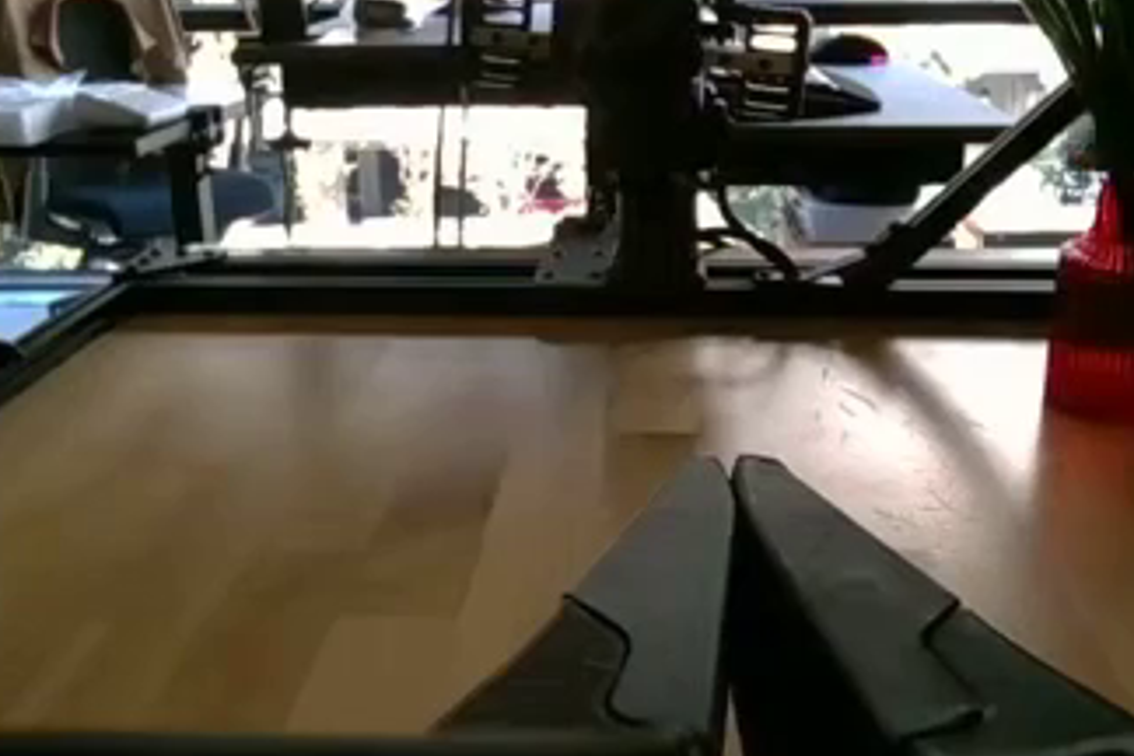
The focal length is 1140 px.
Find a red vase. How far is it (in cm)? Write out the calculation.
Position in the image: (1114, 274)
Opposite edges: (1101, 417), (1129, 177)
Apparent span = sqrt((1129 - 1101)^2 + (417 - 177)^2) = 242 px
True span ≈ 13.1 cm
Depth = focal length * true span / apparent span = 1140 * 13.1 / 242 = 61.7 cm
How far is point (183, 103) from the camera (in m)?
2.141
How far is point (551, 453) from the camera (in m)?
0.572
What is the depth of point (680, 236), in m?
0.776
